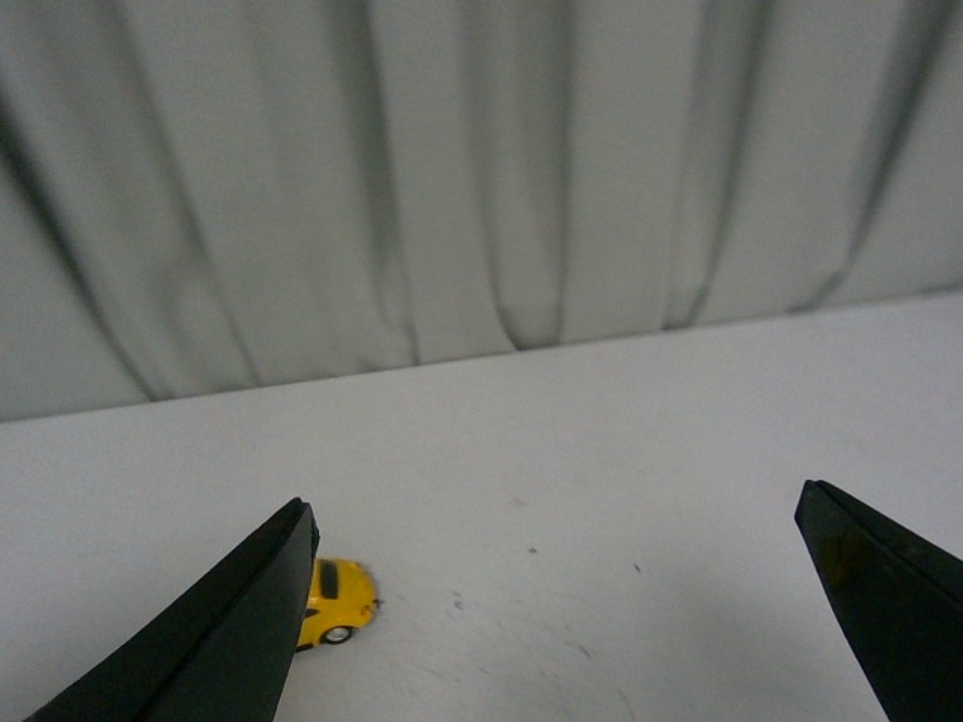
You point straight at the little glossy yellow beetle toy after moving 3 inches left and 8 inches down.
Only counting the approach direction, the little glossy yellow beetle toy is forward of the fingertip plane by 6 inches.
